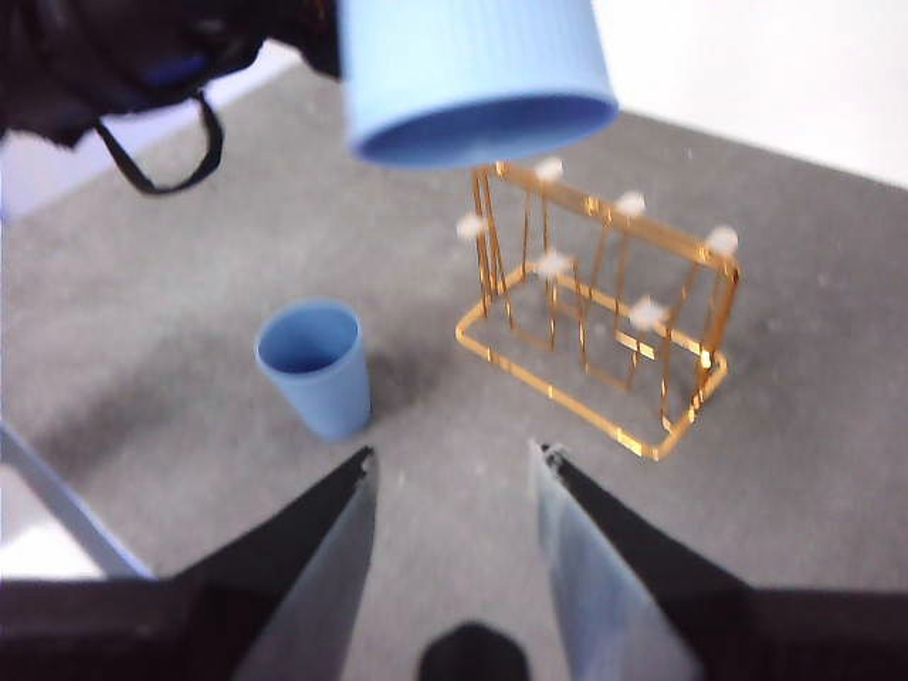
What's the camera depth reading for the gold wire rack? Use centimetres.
69.0

